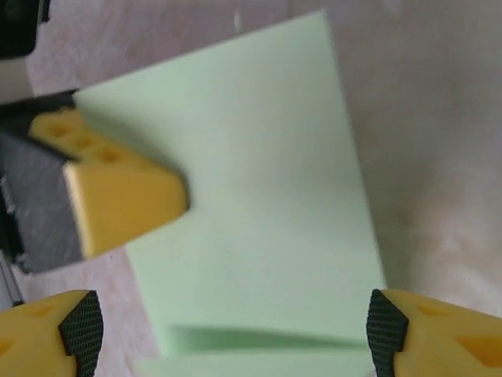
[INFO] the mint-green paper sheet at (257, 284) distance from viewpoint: 6 inches
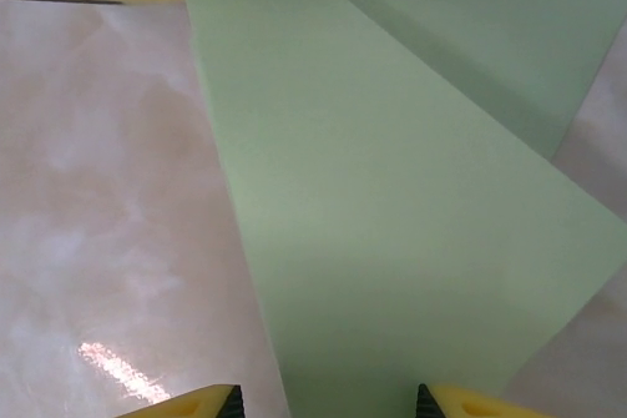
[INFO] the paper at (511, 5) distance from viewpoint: 5 inches
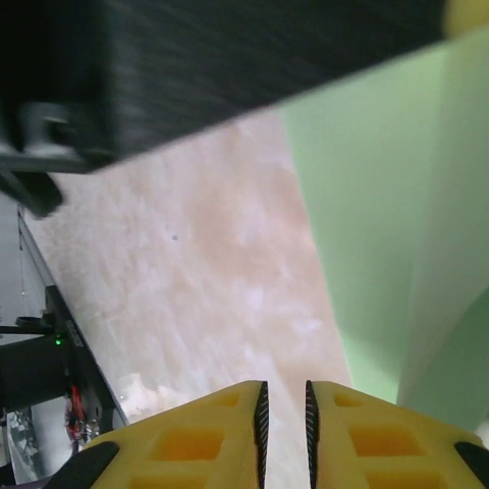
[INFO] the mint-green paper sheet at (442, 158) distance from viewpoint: 4 inches
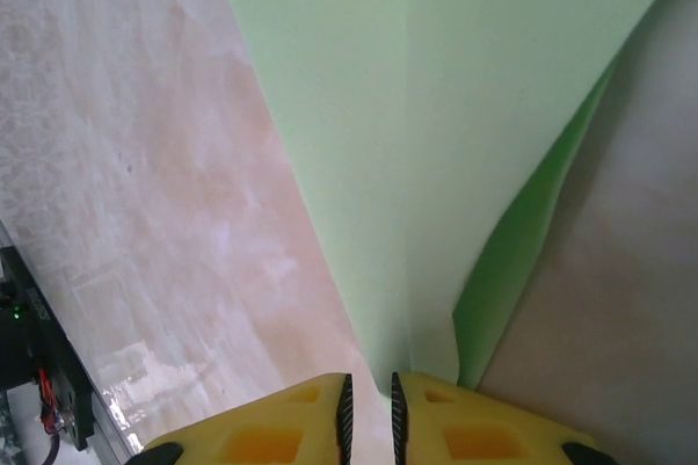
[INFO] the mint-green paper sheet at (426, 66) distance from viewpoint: 3 inches
